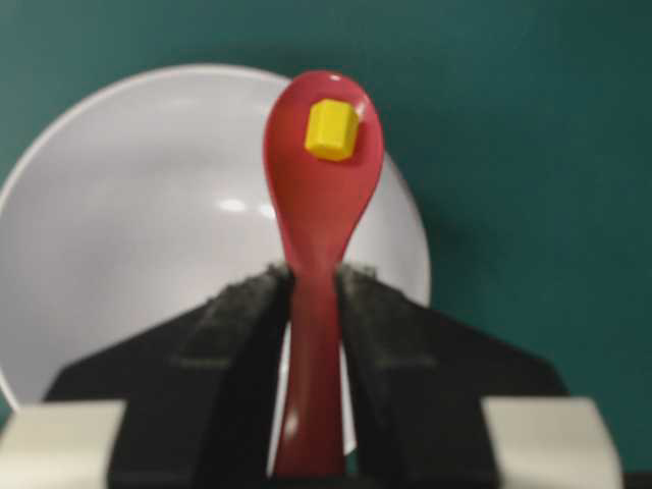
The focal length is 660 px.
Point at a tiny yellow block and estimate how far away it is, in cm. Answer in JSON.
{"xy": [331, 132], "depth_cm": 17.1}
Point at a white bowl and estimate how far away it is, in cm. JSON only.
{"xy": [137, 209], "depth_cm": 26.6}
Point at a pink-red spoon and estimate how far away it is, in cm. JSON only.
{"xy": [320, 196], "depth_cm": 17.1}
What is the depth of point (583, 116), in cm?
31.8
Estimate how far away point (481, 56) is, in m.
0.321
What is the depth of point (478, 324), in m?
0.291
